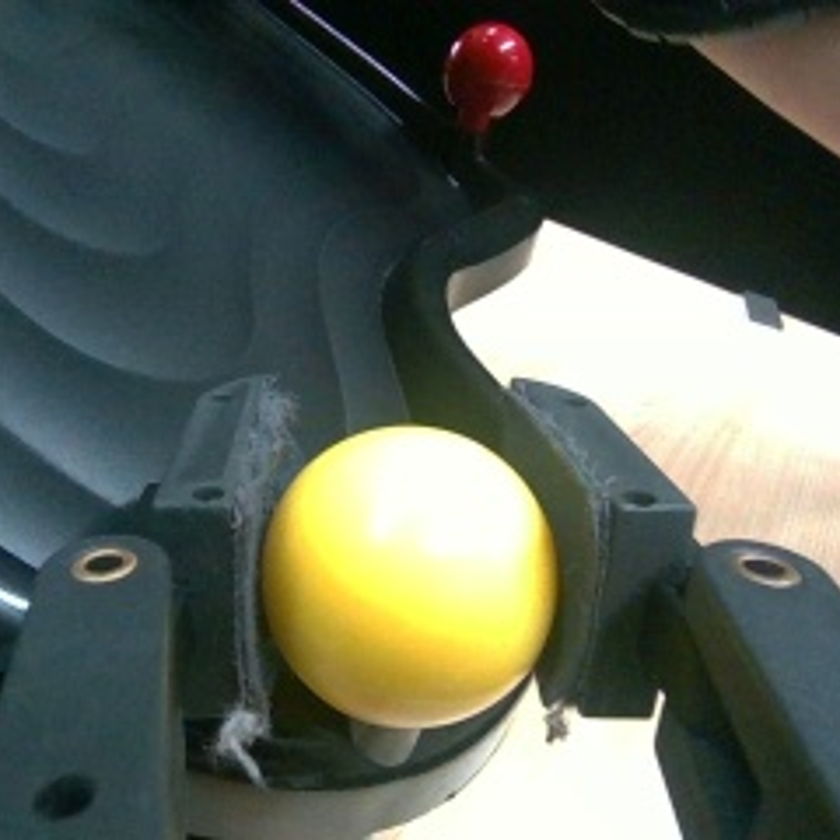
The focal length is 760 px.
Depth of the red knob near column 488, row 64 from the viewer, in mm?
283 millimeters

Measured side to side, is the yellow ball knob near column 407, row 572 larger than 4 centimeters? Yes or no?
no

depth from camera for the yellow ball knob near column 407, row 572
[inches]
3.0 inches

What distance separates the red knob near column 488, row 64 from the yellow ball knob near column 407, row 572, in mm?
259 millimeters

